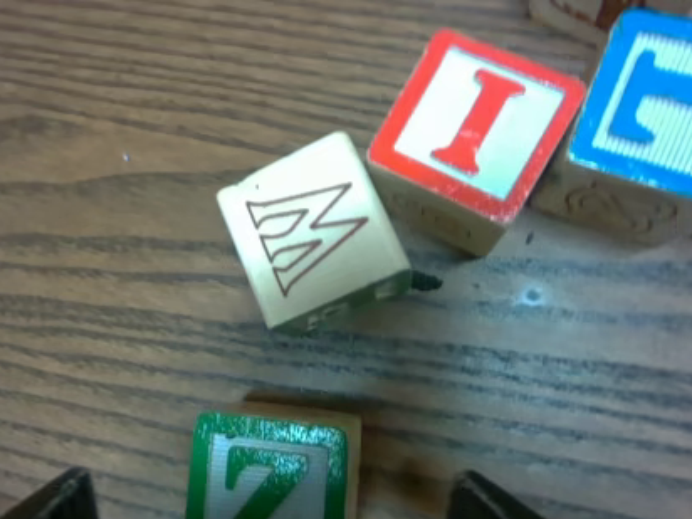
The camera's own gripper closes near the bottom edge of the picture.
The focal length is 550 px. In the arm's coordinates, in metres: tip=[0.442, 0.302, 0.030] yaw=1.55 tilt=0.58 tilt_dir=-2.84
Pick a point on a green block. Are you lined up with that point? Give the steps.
Green block: at (276, 461)
Going straight down, the gripper lands at: (273, 494)
Error right in the picture ≈ 0.001 m
Error up in the picture ≈ 0.006 m
Picture right, in the arm's axes = (cos(yaw), sin(yaw)) = (cos(1.55), sin(1.55)) = (0.021, 1.000)
Picture up, in the arm's axes = (-sin(yaw), cos(yaw)) = (-1.000, 0.021)
Move = error right × picture right + error up × picture up = 0.001 × (0.021, 1.000) + 0.006 × (-1.000, 0.021) = (-0.006, 0.001) m
New position = tip + move = (0.442, 0.302) + (-0.006, 0.001) = (0.436, 0.303) m
Distance to move = √((-0.006)² + 0.001²) = 0.006 m
Lined up (within 0.02 m)? 0.006 < 0.02, so yes
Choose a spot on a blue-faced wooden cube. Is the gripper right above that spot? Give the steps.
Blue-faced wooden cube: at (660, 168)
Going straight down, the gripper lands at: (273, 494)
Error right in the picture ≈ 0.067 m
Error up in the picture ≈ 0.057 m
Picture right, in the arm's axes = (cos(yaw), sin(yaw)) = (cos(1.55), sin(1.55)) = (0.021, 1.000)
Picture up, in the arm's axes = (-sin(yaw), cos(yaw)) = (-1.000, 0.021)
Move = error right × picture right + error up × picture up = 0.067 × (0.021, 1.000) + 0.057 × (-1.000, 0.021) = (-0.056, 0.068) m
New position = tip + move = (0.442, 0.302) + (-0.056, 0.068) = (0.386, 0.370) m
Distance to move = √((-0.056)² + 0.068²) = 0.088 m
Lined up (within 0.02 m)? 0.088 ≥ 0.02, so no
